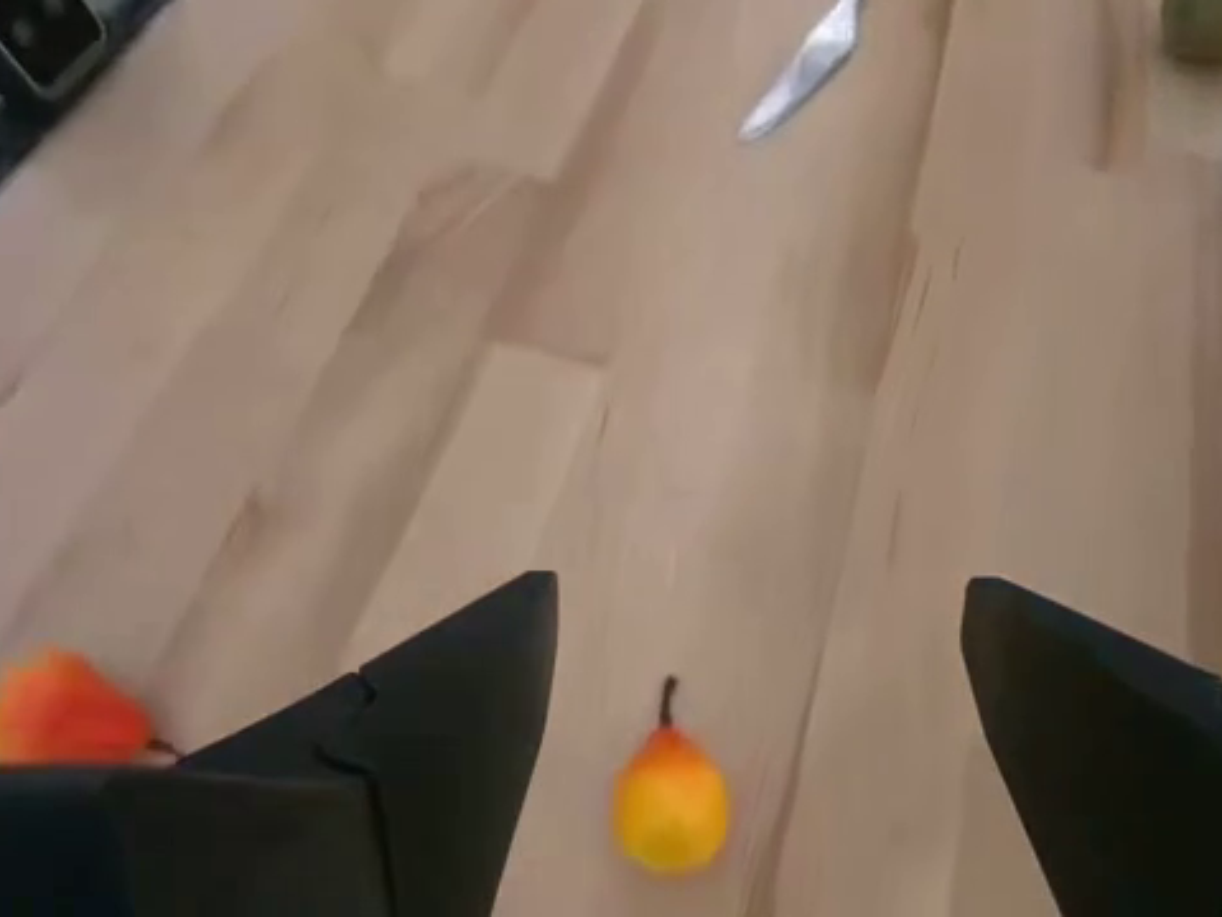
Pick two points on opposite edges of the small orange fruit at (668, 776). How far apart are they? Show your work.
Physical size ≈ 2.5 cm
Endpoints: (622, 776), (721, 776)
Size in the image = 721 − 622 = 99 px
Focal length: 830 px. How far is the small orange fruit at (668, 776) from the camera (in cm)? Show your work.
Depth = focal length × physical size / size in the image = 830 × 2.5 / 99 = 21.0 cm
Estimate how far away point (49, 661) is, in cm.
21.0
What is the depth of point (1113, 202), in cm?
34.0
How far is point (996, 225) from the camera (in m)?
0.33
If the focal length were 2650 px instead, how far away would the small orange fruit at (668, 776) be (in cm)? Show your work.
Depth = focal length × physical size / size in the image = 2650 × 2.5 / 99 = 66.9 cm
